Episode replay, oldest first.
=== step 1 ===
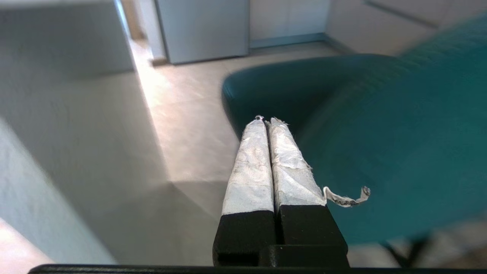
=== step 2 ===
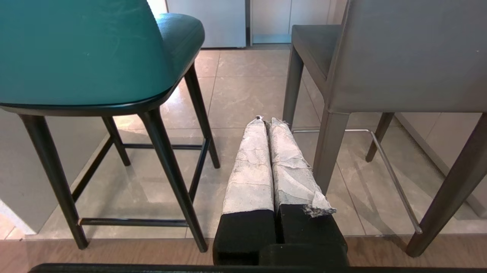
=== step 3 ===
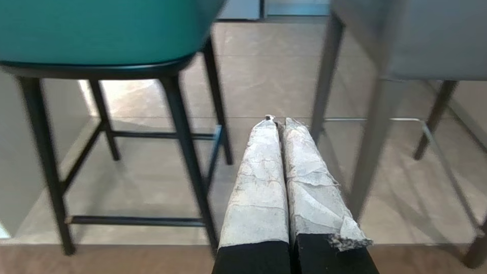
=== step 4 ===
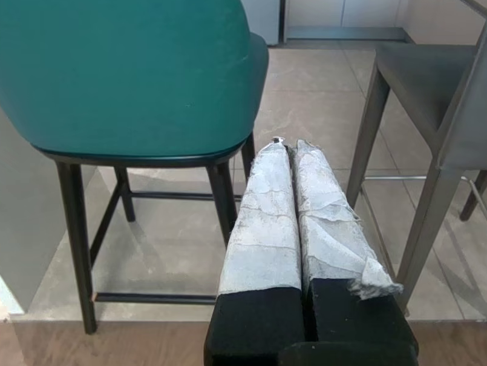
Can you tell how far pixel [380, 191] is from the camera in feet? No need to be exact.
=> 5ft
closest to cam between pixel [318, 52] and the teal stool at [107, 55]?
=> The teal stool at [107, 55]
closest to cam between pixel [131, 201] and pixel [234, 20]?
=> Pixel [234, 20]
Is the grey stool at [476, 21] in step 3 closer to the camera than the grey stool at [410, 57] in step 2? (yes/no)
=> No
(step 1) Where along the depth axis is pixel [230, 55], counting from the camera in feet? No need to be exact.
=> 7ft
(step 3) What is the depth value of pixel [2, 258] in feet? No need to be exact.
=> 3ft
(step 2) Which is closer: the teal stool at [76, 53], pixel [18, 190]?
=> The teal stool at [76, 53]
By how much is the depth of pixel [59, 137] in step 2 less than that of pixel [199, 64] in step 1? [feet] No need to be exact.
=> 3ft
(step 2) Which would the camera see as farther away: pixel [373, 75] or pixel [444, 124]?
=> Pixel [444, 124]
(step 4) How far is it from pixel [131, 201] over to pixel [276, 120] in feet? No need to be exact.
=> 3ft
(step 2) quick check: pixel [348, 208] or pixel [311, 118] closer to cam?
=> Pixel [348, 208]
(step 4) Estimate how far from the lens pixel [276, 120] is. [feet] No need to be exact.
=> 6ft
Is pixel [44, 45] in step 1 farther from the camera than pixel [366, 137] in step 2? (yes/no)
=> No
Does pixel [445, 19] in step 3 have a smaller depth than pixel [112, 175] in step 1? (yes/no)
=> No
